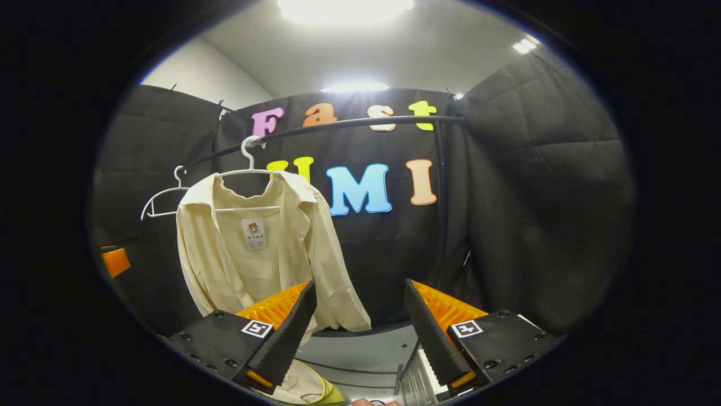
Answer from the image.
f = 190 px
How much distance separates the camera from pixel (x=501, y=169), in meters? 0.712 meters
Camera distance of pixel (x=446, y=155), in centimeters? 102.3 centimeters
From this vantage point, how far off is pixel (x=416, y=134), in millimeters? 1033 millimeters
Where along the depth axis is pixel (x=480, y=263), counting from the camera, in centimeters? 85.1 centimeters
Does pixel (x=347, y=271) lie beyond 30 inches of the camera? Yes
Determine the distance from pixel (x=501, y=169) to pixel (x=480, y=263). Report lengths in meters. 0.620 meters
